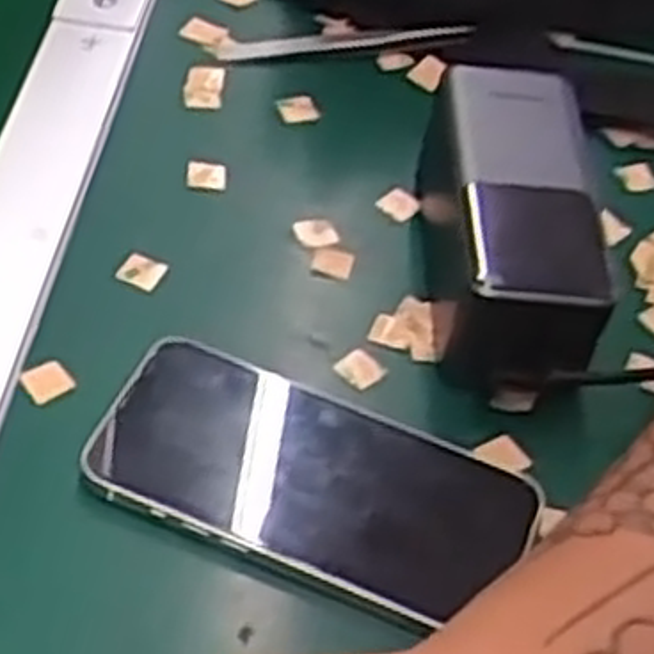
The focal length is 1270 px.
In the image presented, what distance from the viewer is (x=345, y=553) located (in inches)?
15.80

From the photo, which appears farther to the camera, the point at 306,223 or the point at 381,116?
the point at 381,116

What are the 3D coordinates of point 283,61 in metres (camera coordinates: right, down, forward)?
(-0.021, -0.122, 0.600)

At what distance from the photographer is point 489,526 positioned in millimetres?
423

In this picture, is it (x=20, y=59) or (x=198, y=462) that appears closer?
(x=198, y=462)

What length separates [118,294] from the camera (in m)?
0.49

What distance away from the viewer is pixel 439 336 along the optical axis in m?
0.48

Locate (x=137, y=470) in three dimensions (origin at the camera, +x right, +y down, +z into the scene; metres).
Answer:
(-0.062, 0.047, 0.408)

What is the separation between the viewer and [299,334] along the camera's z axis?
1.580ft

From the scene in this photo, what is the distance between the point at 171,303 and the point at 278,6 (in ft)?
0.68

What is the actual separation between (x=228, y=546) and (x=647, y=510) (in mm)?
132

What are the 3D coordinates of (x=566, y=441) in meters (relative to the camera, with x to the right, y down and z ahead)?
(0.087, 0.042, 0.469)

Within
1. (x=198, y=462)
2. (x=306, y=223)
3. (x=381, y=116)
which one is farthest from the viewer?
(x=381, y=116)

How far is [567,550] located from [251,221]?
0.23 meters

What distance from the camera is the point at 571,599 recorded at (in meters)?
0.33

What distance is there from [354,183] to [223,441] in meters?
0.17

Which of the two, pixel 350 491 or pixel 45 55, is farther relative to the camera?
pixel 45 55

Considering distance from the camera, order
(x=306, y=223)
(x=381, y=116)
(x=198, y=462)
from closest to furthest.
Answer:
1. (x=198, y=462)
2. (x=306, y=223)
3. (x=381, y=116)

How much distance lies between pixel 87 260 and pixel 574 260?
0.597 ft

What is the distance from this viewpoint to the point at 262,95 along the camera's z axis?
586mm

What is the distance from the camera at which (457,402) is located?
1.545ft

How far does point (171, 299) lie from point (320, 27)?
193mm

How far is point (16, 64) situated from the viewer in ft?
1.96
